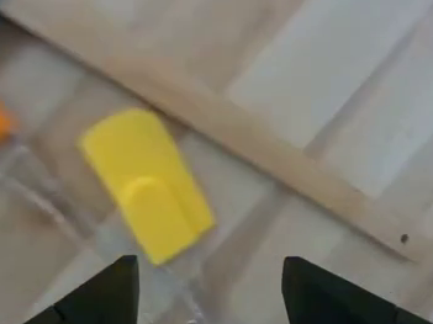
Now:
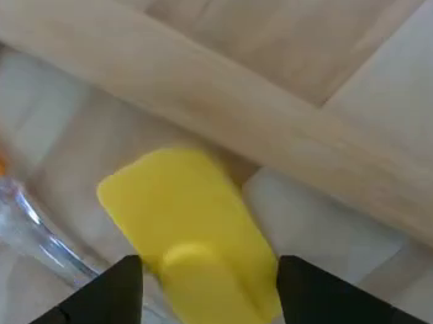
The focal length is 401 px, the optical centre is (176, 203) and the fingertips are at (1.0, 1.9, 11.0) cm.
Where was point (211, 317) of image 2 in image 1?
[163, 230]
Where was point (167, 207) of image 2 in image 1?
[131, 152]
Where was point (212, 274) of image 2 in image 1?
[162, 198]
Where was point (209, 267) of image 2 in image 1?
[160, 193]
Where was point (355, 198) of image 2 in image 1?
[245, 151]
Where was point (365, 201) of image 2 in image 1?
[251, 152]
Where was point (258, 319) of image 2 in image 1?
[192, 232]
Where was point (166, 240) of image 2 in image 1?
[131, 174]
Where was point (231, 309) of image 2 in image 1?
[176, 223]
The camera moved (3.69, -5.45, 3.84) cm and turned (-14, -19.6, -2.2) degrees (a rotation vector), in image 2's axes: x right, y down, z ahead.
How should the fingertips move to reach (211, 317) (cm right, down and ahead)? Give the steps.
Match in image 1: (163, 230)
Lens distortion: small
Without the rotation = (163, 230) rotated by (14, 19.6, 2.2) degrees = (307, 131)
Disparity in y = 131 - 317 = -186 px
Pixels from centre = 131 - 203 = -72 px
Depth = (focal length × move down - pixels from centre × move ahead) / disparity = (401 × (-5.45) - (-72) × 3.84) / (-186) = (-2185.45 - (-276.48)) / (-186) = -1908.97 / (-186) = 10.3 cm
Right of the camera = (x - centre x) × depth / focal length = (211 - 176) × 10.3 / 401 = 0.9 cm
Down from the camera = (y - centre y) × depth / focal length = (317 - 203) × 10.3 / 401 = 2.9 cm
Offset = (right, down, depth) - fingertips = (0.9, 2.9, 10.3) - (1.0, 1.9, 11.0) = (-0.1, 1.0, -0.7) cm
Between the fingers? yes
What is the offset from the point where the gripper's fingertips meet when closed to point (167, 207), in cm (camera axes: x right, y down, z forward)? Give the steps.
Match in image 1: (131, 152)
Lens distortion: small
Without the rotation = (131, 152) rotated by (14, 19.6, 2.2) degrees = (277, 45)
Disparity in y = 45 - 207 = -162 px
Pixels from centre = 45 - 203 = -158 px
Depth = (focal length × move down - pixels from centre × move ahead) / disparity = (401 × (-5.45) - (-158) × 3.84) / (-162) = (-2185.45 - (-606.72)) / (-162) = -1578.73 / (-162) = 9.7 cm
Right of the camera = (x - centre x) × depth / focal length = (167 - 176) × 9.7 / 401 = -0.2 cm
Down from the camera = (y - centre y) × depth / focal length = (207 - 203) × 9.7 / 401 = 0.1 cm
Offset = (right, down, depth) - fingertips = (-0.2, 0.1, 9.7) - (1.0, 1.9, 11.0) = (-1.2, -1.8, -1.3) cm
Between the fingers? no
